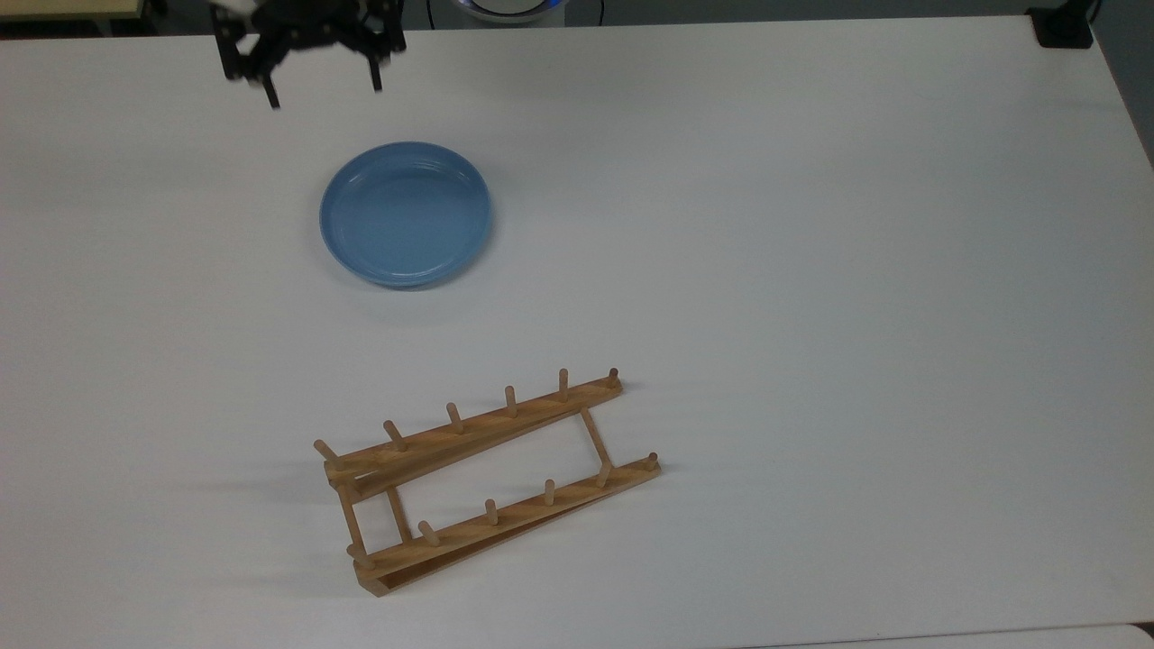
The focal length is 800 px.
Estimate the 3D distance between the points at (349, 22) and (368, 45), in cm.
2.9
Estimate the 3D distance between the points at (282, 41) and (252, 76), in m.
0.056
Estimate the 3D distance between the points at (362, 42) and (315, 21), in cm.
6.8
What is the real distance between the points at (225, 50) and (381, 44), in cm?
12.6
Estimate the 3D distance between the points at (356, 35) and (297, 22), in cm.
7.7
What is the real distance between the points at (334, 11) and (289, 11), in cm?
3.4
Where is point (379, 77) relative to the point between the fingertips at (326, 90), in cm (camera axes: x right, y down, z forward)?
5.0, -0.9, -0.9
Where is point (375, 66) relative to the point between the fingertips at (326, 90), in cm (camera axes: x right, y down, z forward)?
5.0, -1.5, -2.2
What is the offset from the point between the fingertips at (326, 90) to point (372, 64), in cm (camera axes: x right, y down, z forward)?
4.9, -1.5, -2.6
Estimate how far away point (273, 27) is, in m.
0.639
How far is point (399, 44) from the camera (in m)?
0.697
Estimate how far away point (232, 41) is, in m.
0.637
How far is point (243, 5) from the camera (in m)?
0.531
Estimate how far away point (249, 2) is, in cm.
53.4
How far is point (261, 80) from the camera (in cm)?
68.0
